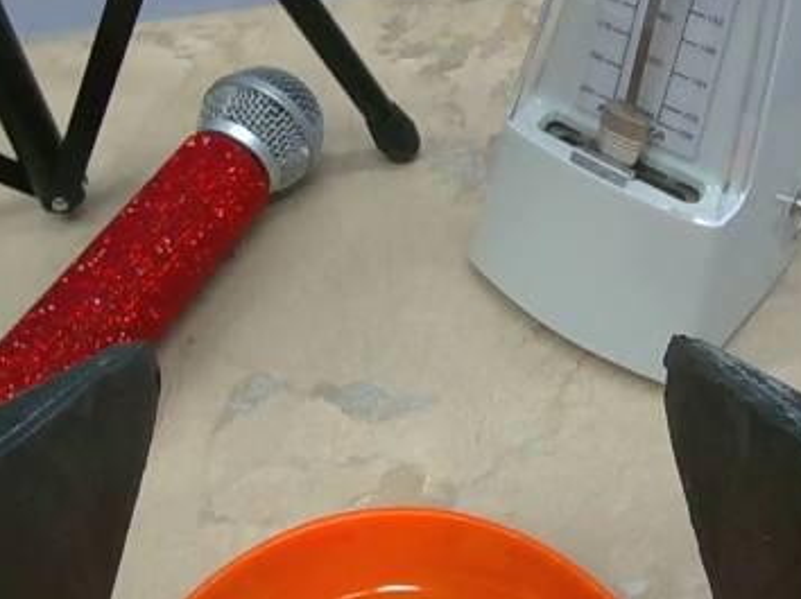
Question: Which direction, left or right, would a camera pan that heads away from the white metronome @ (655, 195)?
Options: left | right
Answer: left

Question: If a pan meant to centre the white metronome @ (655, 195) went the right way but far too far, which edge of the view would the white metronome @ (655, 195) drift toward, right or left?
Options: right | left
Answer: left

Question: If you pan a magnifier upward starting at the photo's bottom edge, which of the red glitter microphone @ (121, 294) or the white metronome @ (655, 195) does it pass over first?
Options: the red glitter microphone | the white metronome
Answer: the red glitter microphone

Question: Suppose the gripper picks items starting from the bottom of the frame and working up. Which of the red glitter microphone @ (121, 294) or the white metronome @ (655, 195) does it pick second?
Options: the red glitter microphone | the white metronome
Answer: the white metronome

